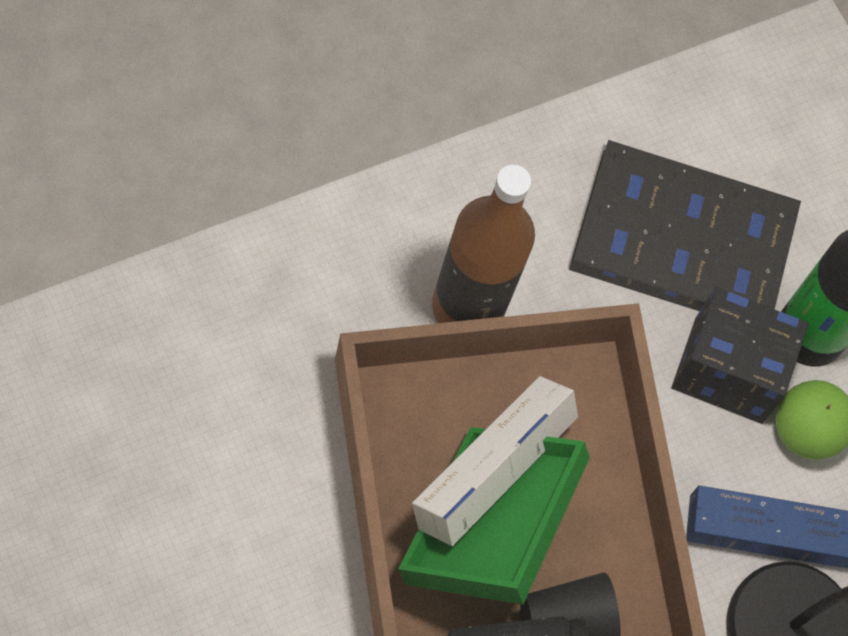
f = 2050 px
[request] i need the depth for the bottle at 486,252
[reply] Close to 6.2 feet.
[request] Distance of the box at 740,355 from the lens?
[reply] Its depth is about 6.6 feet.
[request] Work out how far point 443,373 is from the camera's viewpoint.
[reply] Somewhere near 6.7 feet.
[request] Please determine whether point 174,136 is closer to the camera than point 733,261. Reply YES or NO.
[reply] NO
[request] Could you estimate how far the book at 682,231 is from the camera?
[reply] It's roughly 7.0 feet from the lens.
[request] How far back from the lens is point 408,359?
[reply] Its depth is about 6.7 feet.
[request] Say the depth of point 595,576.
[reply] Around 6.4 feet.
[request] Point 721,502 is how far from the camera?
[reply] The camera is 6.6 feet from point 721,502.
